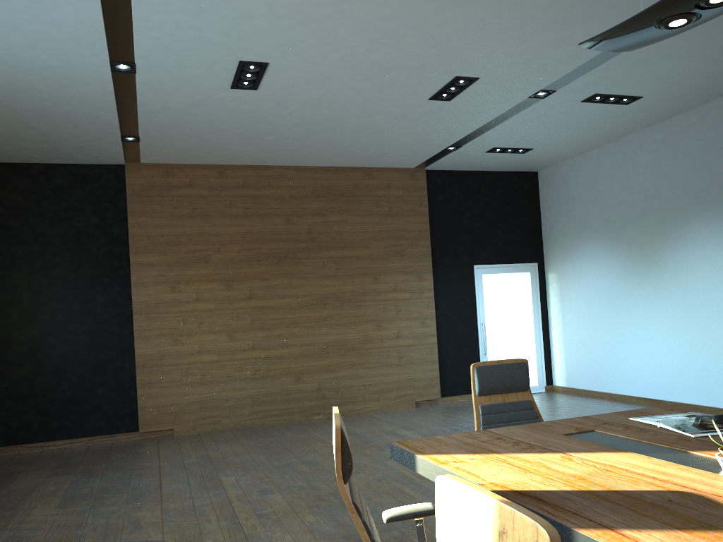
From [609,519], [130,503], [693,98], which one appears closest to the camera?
[609,519]

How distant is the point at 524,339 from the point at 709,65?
5.22m

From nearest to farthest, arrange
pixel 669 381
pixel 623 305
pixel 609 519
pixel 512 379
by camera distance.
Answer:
pixel 609 519, pixel 512 379, pixel 669 381, pixel 623 305

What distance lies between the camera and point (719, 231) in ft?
24.0

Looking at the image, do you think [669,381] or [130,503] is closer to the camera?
[130,503]

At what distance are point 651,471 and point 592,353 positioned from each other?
7.58 m

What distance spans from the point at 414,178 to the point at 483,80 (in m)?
3.58

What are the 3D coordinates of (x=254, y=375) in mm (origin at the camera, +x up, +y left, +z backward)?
(-1061, 1508, -8817)

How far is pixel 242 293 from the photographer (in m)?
8.82

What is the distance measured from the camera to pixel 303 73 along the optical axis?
18.8 feet

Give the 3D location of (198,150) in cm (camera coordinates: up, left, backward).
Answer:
(192, 209, -804)

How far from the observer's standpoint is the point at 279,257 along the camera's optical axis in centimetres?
901

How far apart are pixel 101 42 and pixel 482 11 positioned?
296 cm

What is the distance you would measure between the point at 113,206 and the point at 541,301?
22.4ft

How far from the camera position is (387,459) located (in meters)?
6.27

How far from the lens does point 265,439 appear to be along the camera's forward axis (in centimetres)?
779

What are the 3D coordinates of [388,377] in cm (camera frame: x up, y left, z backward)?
(-117, -41, -947)

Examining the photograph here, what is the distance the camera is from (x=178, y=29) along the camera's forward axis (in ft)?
15.6

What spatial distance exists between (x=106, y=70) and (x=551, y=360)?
8004mm

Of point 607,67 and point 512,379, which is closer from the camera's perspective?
point 512,379

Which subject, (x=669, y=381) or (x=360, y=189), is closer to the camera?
(x=669, y=381)

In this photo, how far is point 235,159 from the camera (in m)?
8.61

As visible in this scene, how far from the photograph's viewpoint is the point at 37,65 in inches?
206
